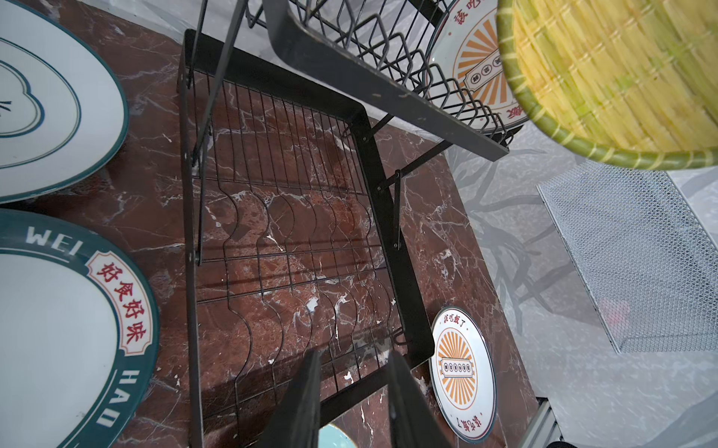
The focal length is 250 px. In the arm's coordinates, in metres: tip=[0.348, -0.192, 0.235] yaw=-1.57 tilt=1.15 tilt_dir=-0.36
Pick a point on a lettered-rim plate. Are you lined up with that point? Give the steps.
Lettered-rim plate: pixel (103, 425)
Going straight down, the gripper lands at: (215, 379)
Offset right in the picture ≈ -0.072 m
Offset up in the picture ≈ -0.028 m
Picture right, in the arm's axes = (cos(yaw), sin(yaw)) = (cos(-1.57), sin(-1.57)) = (0.001, -1.000)
Picture up, in the arm's axes = (-sin(yaw), cos(yaw)) = (1.000, 0.001)
Move = offset right × picture right + offset up × picture up = -0.072 × (0.001, -1.000) + (-0.028) × (1.000, 0.001) = (-0.028, 0.072) m
New position = tip + move = (0.348, -0.192) + (-0.028, 0.072) = (0.320, -0.120) m
Distance to move = √((-0.028)² + 0.072²) = 0.077 m
Lined up (within 0.02 m)? 0.077 ≥ 0.02, so no
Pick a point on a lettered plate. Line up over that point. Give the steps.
Lettered plate: pixel (78, 308)
Going straight down, the gripper lands at: (215, 379)
Offset right in the picture ≈ -0.116 m
Offset up in the picture ≈ 0.044 m
Picture right, in the arm's axes = (cos(yaw), sin(yaw)) = (cos(-1.57), sin(-1.57)) = (0.001, -1.000)
Picture up, in the arm's axes = (-sin(yaw), cos(yaw)) = (1.000, 0.001)
Move = offset right × picture right + offset up × picture up = -0.116 × (0.001, -1.000) + 0.044 × (1.000, 0.001) = (0.044, 0.116) m
New position = tip + move = (0.348, -0.192) + (0.044, 0.116) = (0.392, -0.076) m
Distance to move = √(0.044² + 0.116²) = 0.124 m
Lined up before the move (within 0.02 m)? 0.124 ≥ 0.02, so no
